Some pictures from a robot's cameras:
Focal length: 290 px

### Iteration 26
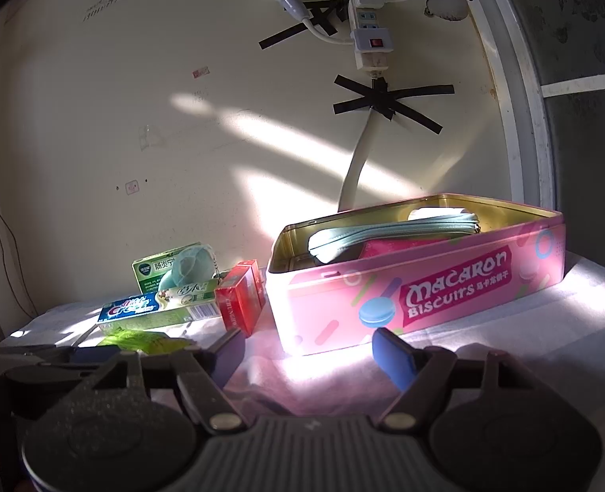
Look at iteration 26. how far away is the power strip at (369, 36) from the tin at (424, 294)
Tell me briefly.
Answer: Looks like 40.0cm.
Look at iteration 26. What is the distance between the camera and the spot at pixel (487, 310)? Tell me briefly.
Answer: Around 21.6cm.

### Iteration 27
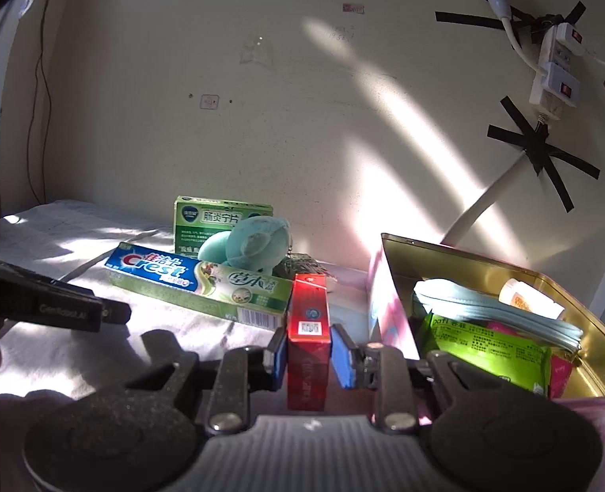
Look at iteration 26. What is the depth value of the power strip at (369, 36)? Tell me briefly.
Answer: It's roughly 36.9cm from the lens.
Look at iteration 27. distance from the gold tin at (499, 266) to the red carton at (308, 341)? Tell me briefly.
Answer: roughly 38.7cm
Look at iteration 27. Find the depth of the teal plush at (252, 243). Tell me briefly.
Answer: The depth is 26.4cm.
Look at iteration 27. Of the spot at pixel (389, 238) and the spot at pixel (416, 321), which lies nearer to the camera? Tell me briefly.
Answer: I'd say the spot at pixel (416, 321).
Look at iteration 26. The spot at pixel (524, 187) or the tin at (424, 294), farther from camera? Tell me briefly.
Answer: The spot at pixel (524, 187) is the farther one.
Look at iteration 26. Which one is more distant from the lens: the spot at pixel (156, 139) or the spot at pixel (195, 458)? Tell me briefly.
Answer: My answer is the spot at pixel (156, 139).
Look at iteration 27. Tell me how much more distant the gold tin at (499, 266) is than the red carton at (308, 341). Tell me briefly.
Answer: 25.0cm farther.
